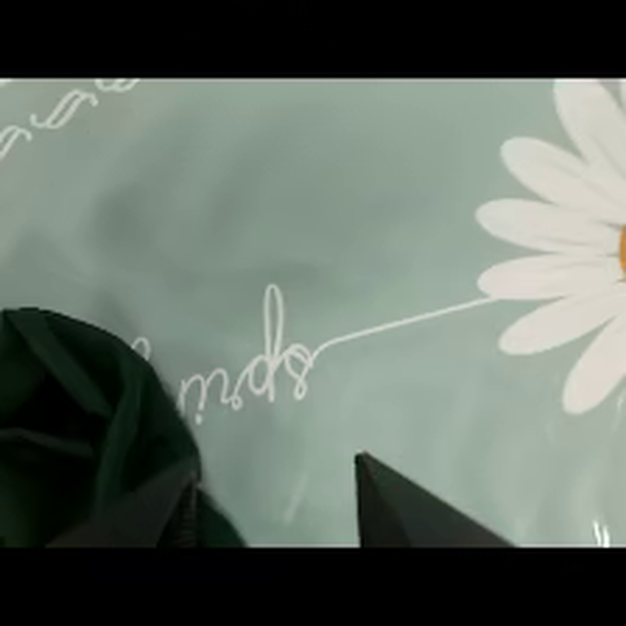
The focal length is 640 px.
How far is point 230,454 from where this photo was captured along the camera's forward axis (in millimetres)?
277

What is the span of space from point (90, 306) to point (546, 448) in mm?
192

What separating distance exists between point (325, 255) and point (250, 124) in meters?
0.05

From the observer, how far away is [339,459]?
0.26 meters

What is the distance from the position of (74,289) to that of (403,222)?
0.482ft

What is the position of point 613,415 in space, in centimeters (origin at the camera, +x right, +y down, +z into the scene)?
(11.4, 2.2, 21.4)

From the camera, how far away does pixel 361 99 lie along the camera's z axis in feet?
0.69

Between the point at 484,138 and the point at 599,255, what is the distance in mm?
51

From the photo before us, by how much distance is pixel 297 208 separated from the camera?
23.2 cm

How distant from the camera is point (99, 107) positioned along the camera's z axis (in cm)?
24.7

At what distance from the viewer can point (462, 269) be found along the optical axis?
217 millimetres

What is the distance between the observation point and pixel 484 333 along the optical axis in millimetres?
221

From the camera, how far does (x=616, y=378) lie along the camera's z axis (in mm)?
210

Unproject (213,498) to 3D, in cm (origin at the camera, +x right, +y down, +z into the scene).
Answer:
(-2.6, 6.7, 28.6)

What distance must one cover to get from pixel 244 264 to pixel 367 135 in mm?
66

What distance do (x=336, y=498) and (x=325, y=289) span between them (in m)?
0.09

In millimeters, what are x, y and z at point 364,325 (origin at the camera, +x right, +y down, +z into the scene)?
(34, -8, 236)

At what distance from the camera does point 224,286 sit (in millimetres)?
253

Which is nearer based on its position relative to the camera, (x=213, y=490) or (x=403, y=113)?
(x=403, y=113)
